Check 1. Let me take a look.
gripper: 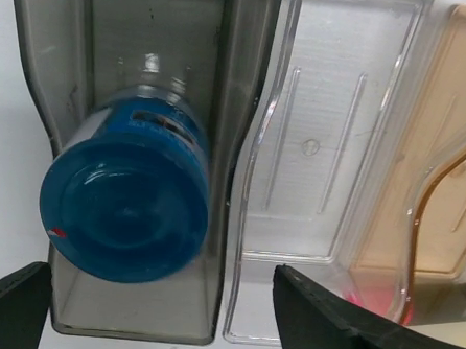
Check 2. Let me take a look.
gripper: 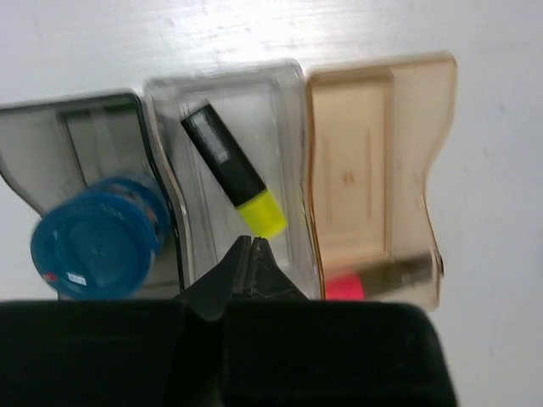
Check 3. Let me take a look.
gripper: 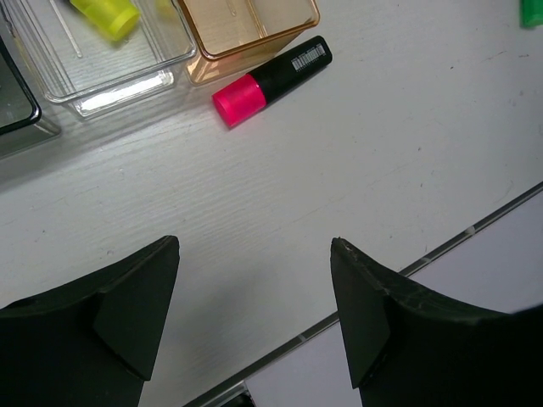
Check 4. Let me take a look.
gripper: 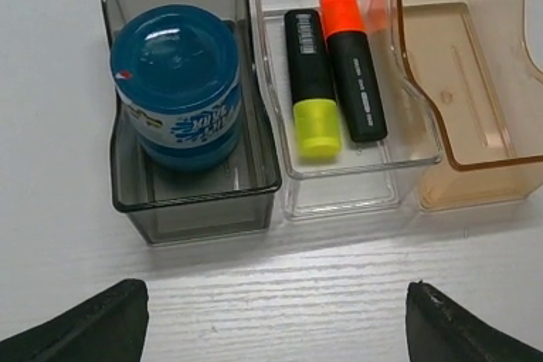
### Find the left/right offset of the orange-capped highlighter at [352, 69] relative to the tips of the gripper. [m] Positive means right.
0.040

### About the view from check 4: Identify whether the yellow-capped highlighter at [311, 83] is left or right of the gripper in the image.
right

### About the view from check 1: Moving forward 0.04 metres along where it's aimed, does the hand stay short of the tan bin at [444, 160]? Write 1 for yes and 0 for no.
1

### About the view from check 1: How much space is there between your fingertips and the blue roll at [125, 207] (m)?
0.028

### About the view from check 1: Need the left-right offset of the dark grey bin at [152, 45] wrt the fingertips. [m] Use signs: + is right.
-0.006

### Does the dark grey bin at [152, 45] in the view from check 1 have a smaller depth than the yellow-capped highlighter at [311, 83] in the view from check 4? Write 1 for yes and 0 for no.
1

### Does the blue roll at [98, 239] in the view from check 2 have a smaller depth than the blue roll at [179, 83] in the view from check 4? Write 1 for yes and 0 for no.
1

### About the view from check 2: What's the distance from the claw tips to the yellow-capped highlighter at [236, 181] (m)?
0.091

